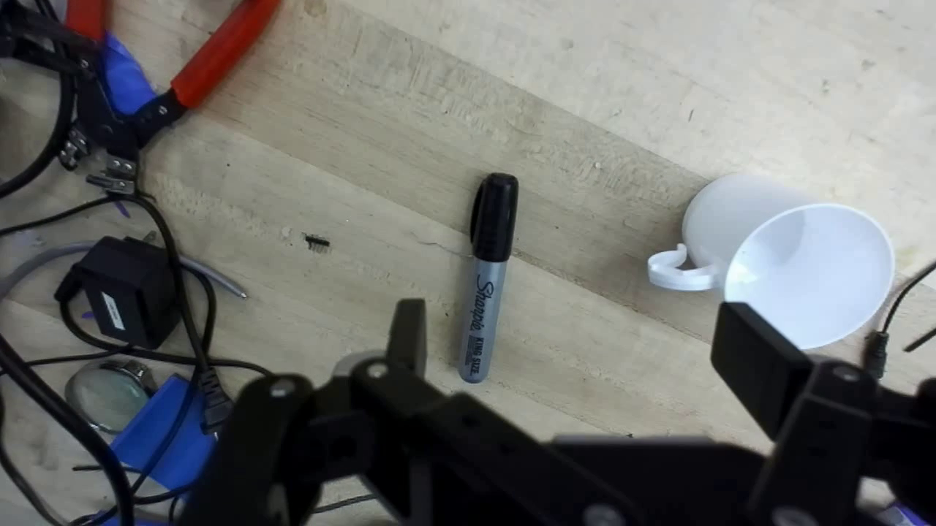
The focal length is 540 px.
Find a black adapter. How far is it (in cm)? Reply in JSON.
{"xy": [132, 291], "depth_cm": 30.9}
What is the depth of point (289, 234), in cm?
34.3
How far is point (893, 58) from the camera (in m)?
0.282
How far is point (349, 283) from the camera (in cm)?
35.4
